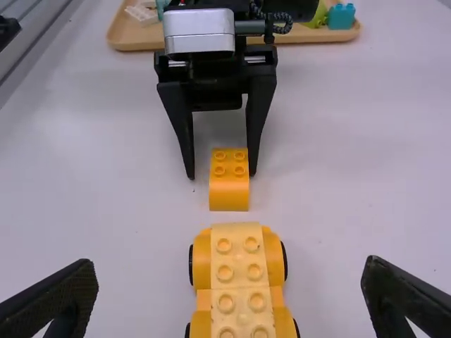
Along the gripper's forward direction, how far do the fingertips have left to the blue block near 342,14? 39.6 cm.
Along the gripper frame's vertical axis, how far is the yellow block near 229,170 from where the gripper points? Down: 2.3 cm.
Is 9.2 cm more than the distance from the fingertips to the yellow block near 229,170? No.
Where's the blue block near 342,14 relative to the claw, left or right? Right.
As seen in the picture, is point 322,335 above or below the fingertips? Below.
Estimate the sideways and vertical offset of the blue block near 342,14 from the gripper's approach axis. Right: 16.9 cm; up: 10.6 cm.
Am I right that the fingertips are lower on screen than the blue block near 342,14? Yes.
